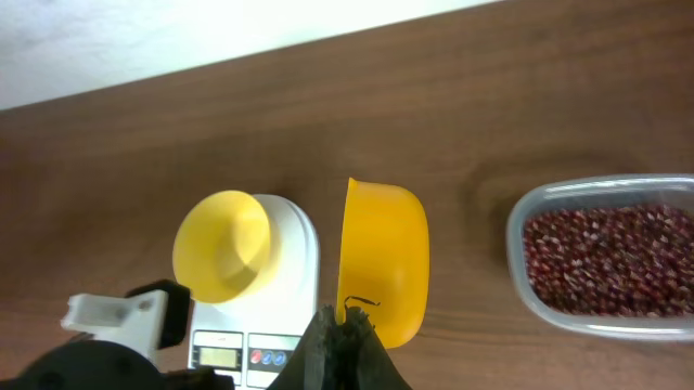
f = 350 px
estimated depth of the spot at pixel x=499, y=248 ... 36 centimetres
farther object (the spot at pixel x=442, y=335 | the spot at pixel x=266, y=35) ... the spot at pixel x=266, y=35
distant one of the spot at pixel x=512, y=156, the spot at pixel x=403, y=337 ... the spot at pixel x=512, y=156
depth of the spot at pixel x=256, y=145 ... 51 centimetres
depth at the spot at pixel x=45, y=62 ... 61 centimetres
